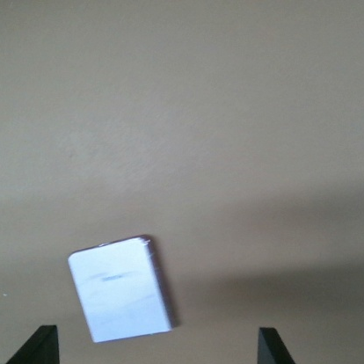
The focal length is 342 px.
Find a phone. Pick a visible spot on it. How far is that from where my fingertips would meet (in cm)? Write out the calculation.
Where the fingertips would meet: at (161, 335), depth ~ 16.4 cm
Phone: at (120, 288), depth ~ 29.4 cm
Ahead = object depth - fingertip depth = 29.4 - 16.4 = 13.0 cm
Right of the fingertips ~ -4.4 cm
Down from the fingertips ~ 0.6 cm
Total distance = sqrt(ahead**2 + right**2 + down**2) = sqrt(13.0**2 + (-4.4)**2 + 0.6**2) = 13.7 cm
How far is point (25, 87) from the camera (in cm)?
30.5
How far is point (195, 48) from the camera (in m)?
0.275
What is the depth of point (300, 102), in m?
0.265
